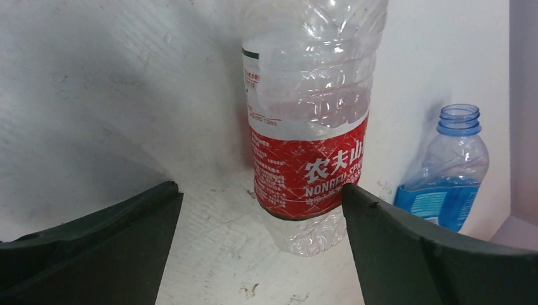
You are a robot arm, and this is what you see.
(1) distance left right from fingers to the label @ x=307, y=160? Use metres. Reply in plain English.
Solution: The left-right offset of the label @ x=307, y=160 with respect to the end effector is 0.023m right.
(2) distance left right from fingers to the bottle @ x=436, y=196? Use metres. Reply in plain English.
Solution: The left-right offset of the bottle @ x=436, y=196 with respect to the end effector is 0.180m right.
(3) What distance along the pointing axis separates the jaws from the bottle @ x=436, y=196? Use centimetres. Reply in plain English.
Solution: The along-axis distance from the fingertips to the bottle @ x=436, y=196 works out to 6.8cm.
